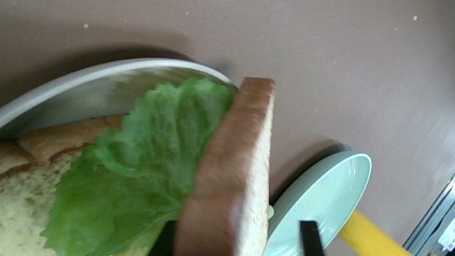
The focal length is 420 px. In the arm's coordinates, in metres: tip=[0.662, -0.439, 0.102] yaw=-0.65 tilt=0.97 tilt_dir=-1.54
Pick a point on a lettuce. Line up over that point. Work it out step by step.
Lettuce: at (127, 185)
Spot straight below the gripper: (127, 120)
Offset right in the picture ≈ -0.020 m
Offset up in the picture ≈ 0.006 m (measured parallel to the ground, though from here the point appears below the landing spot)
Picture right, in the arm's axes = (cos(yaw), sin(yaw)) = (cos(-0.65), sin(-0.65)) = (0.796, -0.605)
Picture up, in the arm's axes = (-sin(yaw), cos(yaw)) = (0.605, 0.796)
Move = offset right * picture right + offset up * picture up = -0.020 * (0.796, -0.605) + 0.006 * (0.605, 0.796) = (-0.012, 0.017) m
Target = tip + move = (0.662, -0.439) + (-0.012, 0.017) = (0.650, -0.422) m
Length of the move = sqrt((-0.012)^2 + 0.017^2) = 0.021 m
Lined up before moving (within 0.02 m)? 0.021 >= 0.02, so no
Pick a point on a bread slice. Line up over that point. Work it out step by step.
Bread slice: at (219, 241)
Spot straight below the gripper: (127, 120)
Offset right in the picture ≈ -0.015 m (measured parallel to the ground, though from here the point appears right of the landing spot)
Offset up in the picture ≈ 0.043 m (measured parallel to the ground, though from here the point appears below the landing spot)
Picture right, in the arm's axes = (cos(yaw), sin(yaw)) = (cos(-0.65), sin(-0.65)) = (0.796, -0.605)
Picture up, in the arm's axes = (-sin(yaw), cos(yaw)) = (0.605, 0.796)
Move = offset right * picture right + offset up * picture up = -0.015 * (0.796, -0.605) + 0.043 * (0.605, 0.796) = (0.014, 0.043) m
Target = tip + move = (0.662, -0.439) + (0.014, 0.043) = (0.676, -0.396) m
Length of the move = sqrt(0.014^2 + 0.043^2) = 0.045 m
Lined up before moving (within 0.02 m)? 0.045 >= 0.02, so no
